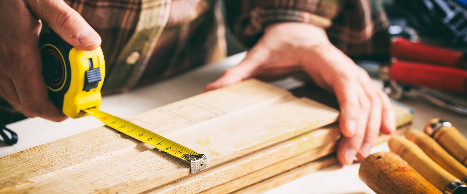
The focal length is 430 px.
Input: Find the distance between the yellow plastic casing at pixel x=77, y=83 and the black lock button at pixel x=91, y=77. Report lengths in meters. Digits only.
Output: 0.013
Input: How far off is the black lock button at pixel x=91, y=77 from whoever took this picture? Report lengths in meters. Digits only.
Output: 0.351
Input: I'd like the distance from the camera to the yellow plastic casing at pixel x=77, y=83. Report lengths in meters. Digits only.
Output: 0.352
